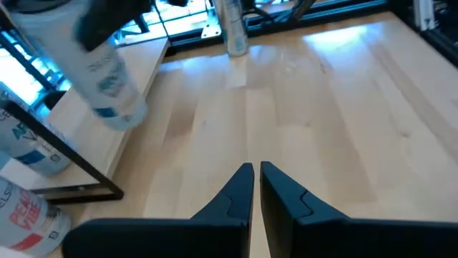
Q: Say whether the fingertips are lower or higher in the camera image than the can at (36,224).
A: Higher.
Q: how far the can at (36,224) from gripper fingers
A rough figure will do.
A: Around 29 cm.
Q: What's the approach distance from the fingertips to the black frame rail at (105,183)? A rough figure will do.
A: Around 16 cm.
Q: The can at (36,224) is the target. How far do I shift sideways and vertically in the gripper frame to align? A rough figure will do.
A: Left 23 cm, down 13 cm.
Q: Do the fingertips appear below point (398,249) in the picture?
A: No.
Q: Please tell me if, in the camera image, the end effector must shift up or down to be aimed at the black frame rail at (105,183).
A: Down.
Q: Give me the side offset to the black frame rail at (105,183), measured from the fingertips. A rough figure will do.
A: Left 17 cm.
